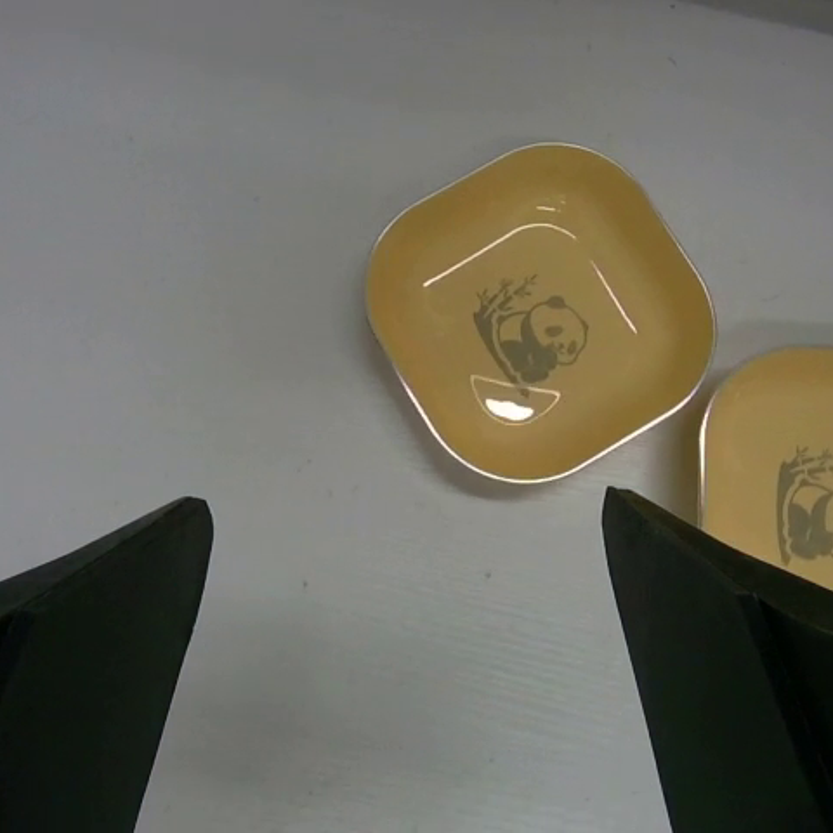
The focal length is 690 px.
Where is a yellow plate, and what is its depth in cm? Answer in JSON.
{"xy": [540, 308], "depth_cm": 34.3}
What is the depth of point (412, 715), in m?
0.32
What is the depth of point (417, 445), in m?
0.33
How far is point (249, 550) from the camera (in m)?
0.33
